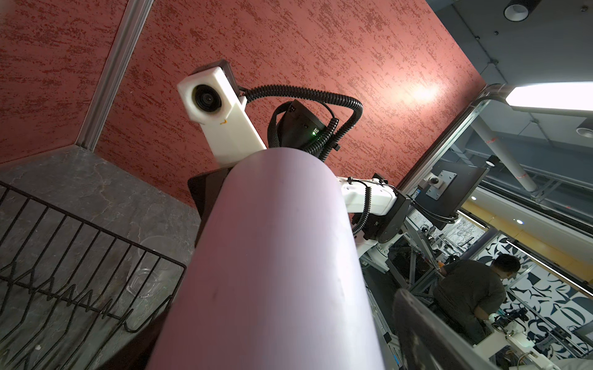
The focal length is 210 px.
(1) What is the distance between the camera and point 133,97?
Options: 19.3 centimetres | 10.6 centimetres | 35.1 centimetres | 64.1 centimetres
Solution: 64.1 centimetres
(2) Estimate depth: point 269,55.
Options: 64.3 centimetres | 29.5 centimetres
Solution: 64.3 centimetres
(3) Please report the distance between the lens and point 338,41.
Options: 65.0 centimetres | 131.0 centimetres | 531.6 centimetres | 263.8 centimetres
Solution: 65.0 centimetres
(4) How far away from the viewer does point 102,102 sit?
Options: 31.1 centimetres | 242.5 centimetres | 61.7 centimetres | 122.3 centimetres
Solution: 61.7 centimetres
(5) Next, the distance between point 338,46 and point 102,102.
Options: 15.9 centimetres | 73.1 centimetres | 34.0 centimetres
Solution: 73.1 centimetres
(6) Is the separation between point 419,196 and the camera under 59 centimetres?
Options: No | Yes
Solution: No
